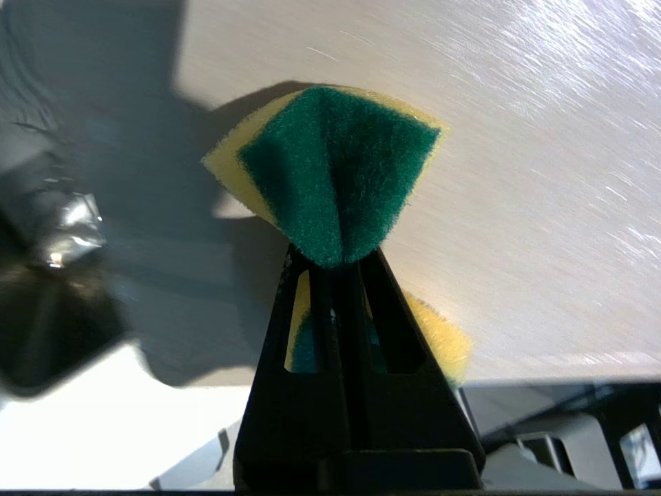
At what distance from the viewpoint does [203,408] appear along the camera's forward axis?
0.313 m

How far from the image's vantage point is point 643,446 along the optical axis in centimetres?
49.7

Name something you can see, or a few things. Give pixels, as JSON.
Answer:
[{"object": "soft sponge", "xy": [334, 173]}]

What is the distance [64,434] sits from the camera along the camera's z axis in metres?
0.271

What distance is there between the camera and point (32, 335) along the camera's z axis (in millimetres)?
266

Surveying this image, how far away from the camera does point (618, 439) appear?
18.97 inches

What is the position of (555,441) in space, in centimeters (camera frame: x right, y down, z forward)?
(21.6, 18.7, 44.5)

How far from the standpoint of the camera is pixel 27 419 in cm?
25.9

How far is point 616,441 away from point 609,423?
0.020 meters

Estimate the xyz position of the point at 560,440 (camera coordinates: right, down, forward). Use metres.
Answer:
(0.220, 0.186, 0.444)

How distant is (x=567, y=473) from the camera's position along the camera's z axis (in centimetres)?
44.1

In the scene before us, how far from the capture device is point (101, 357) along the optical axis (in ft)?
0.911

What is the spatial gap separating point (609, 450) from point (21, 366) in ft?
1.765
